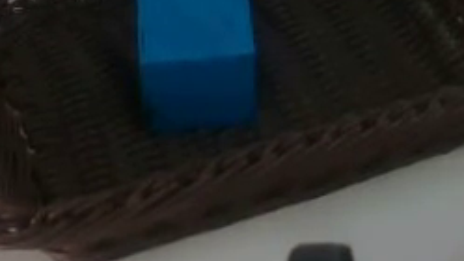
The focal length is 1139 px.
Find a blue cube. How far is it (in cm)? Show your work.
Location: (196, 49)
Opposite edges: (136, 55), (255, 48)
Apparent size = √((255 − 136)² + (55 − 48)²) = 119 px
Actual size ≈ 5.0 cm
Distance = focal length × actual size / apparent size = 1139 × 5.0 / 119 = 47.9 cm
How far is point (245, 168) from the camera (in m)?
0.440
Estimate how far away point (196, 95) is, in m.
0.498
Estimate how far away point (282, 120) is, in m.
0.524
